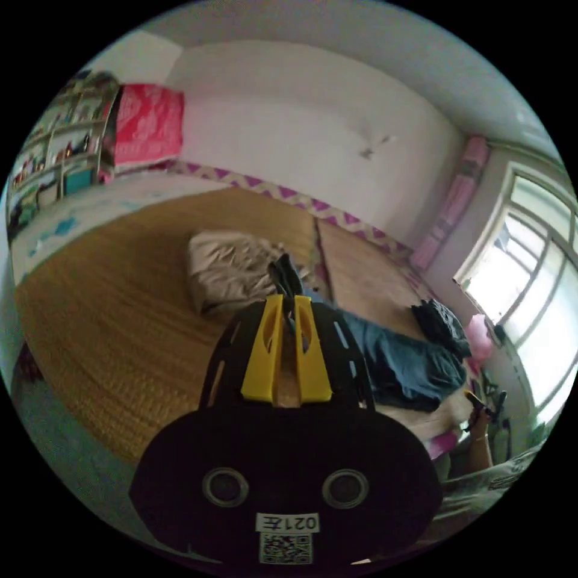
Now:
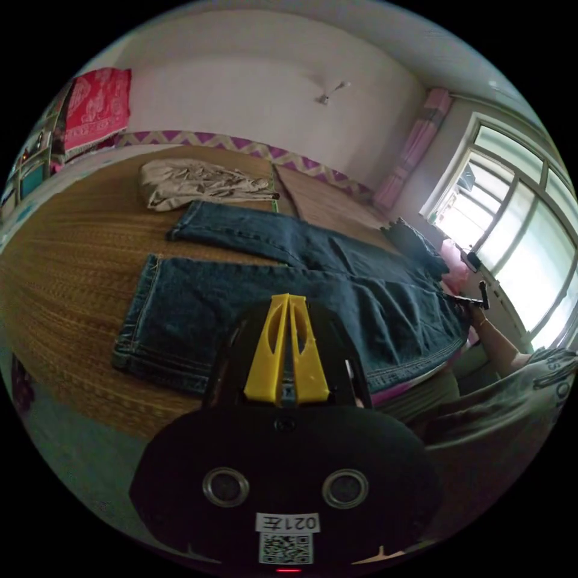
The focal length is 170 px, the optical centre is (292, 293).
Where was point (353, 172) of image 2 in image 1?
[392, 230]
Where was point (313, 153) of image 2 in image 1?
[355, 209]
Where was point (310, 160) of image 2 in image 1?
[351, 216]
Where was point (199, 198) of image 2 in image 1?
[243, 303]
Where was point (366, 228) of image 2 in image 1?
[398, 309]
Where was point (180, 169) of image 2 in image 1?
[226, 246]
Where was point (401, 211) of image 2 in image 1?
[436, 274]
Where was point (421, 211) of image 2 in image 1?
[455, 276]
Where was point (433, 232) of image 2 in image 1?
[465, 302]
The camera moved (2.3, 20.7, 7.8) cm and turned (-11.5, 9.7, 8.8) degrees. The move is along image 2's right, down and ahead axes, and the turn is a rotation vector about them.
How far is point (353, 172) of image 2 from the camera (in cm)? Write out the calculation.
Match in image 1: (392, 230)
Lens distortion: too large to triangulate
Depth by eye ~ 190.3 cm
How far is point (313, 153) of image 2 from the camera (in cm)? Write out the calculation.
Match in image 1: (355, 209)
Lens distortion: too large to triangulate
Depth by eye ~ 168.7 cm
